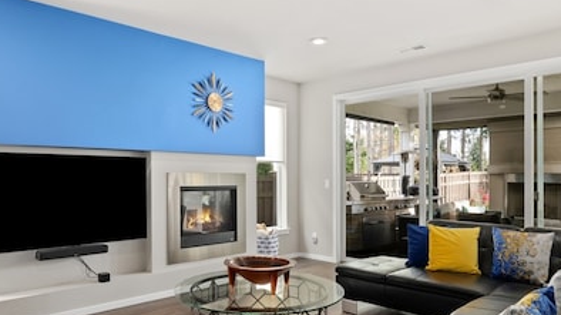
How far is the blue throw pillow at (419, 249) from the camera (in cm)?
397.0
